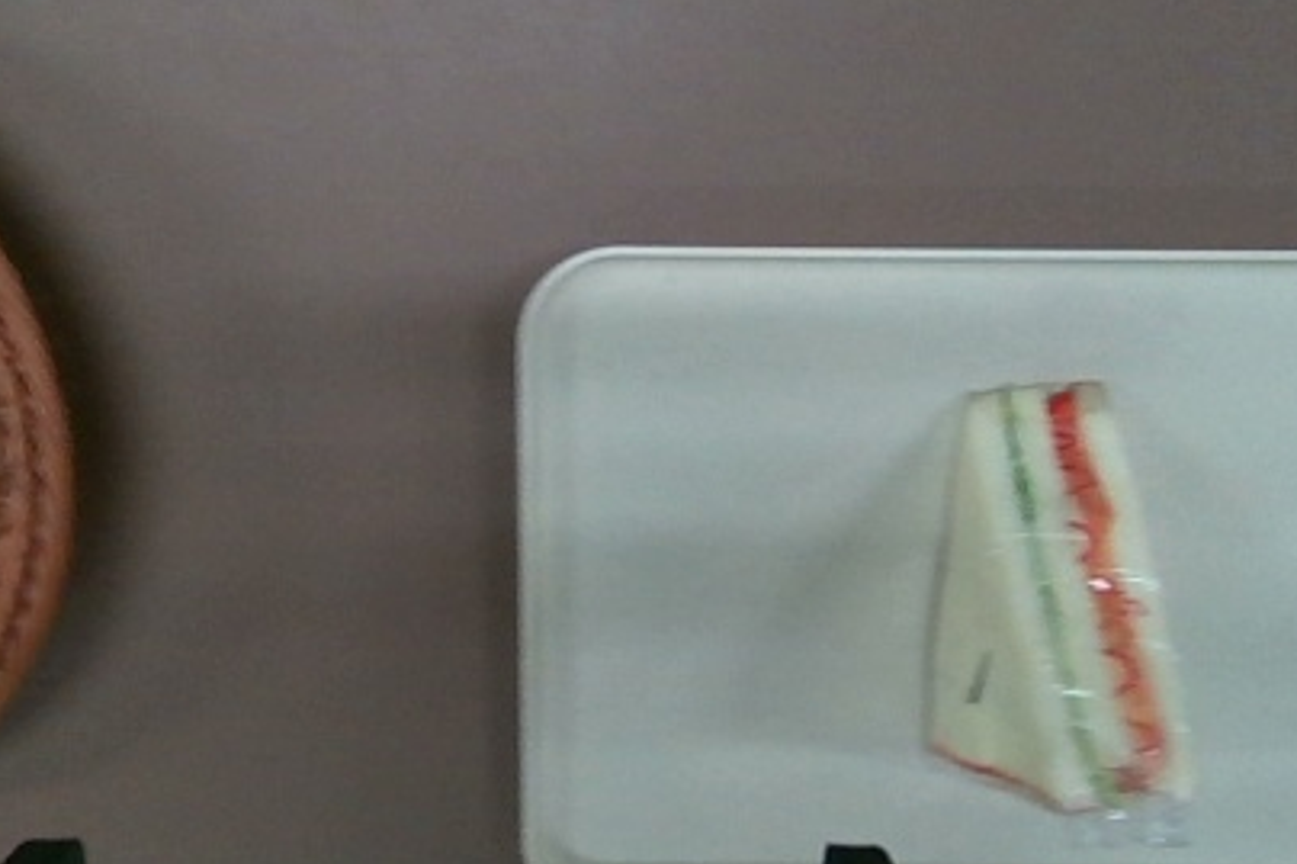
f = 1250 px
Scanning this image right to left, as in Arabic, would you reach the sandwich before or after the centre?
before
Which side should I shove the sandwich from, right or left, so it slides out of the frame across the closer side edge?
left
